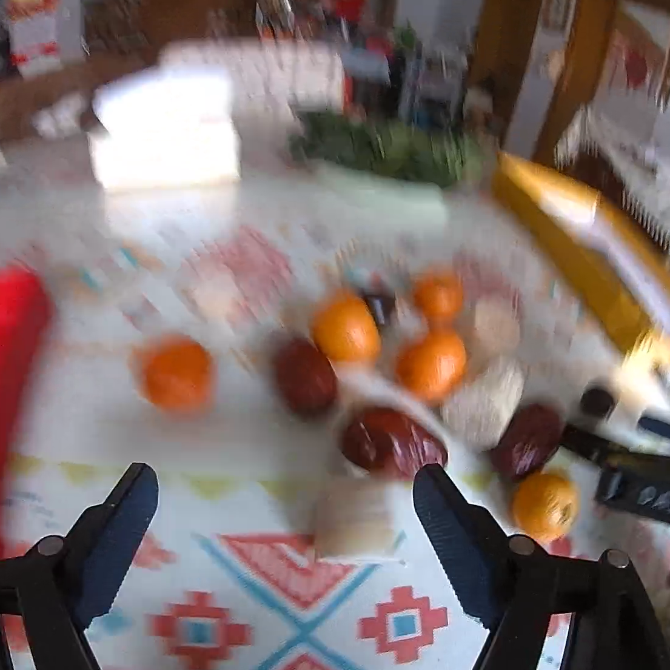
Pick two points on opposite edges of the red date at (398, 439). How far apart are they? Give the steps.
Actual size ≈ 2.6 cm
Edges: (376, 474), (412, 418)
Apparent size = √((412 - 376)² + (474 - 418)²) = 67 px
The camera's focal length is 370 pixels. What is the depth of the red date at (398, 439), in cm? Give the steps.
Depth = focal length × actual size / apparent size = 370 × 2.6 / 67 = 14.4 cm
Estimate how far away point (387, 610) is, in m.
0.12
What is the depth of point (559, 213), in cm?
38.5
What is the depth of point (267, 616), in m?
0.11
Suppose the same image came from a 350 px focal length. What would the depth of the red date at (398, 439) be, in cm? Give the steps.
Depth = focal length × actual size / apparent size = 350 × 2.6 / 67 = 13.6 cm
